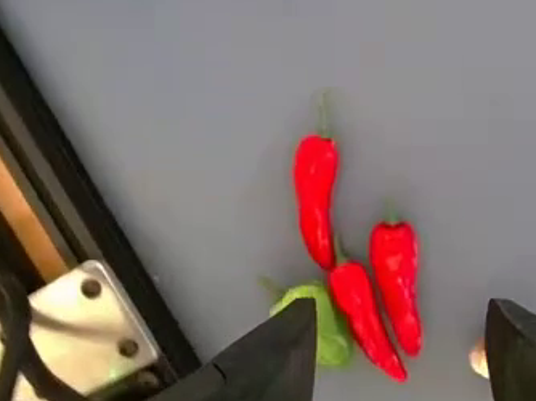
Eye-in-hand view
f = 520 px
<question>If the red chili at (392, 238) were pushed a little toward the left edge of the frame, would it get farther from the centre?
A. no
B. yes</question>
<answer>A.</answer>
<question>Would tapping the red chili at (392, 238) from the left move it closer to the middle of the image?
A. no
B. yes</question>
<answer>A.</answer>
